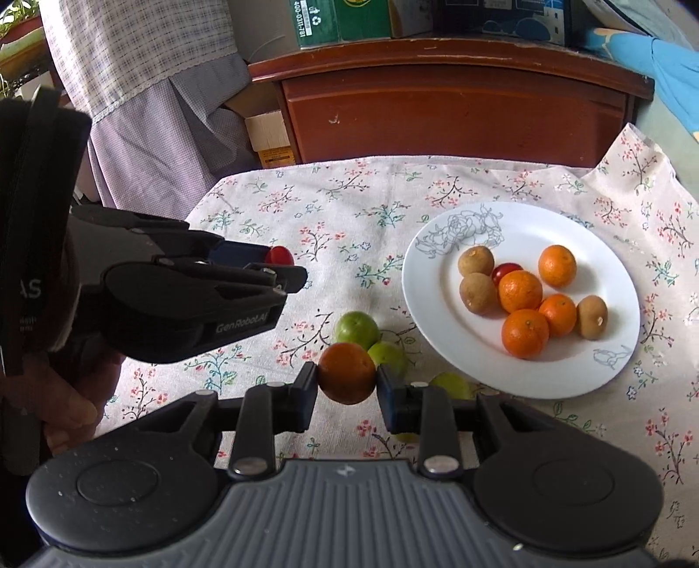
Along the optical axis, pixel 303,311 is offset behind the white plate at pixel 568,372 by 90 mm.
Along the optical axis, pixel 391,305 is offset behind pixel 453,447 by 188 mm.
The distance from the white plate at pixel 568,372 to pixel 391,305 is 142 mm.
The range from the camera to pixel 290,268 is 200 mm.
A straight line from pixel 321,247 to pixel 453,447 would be 263 mm long.
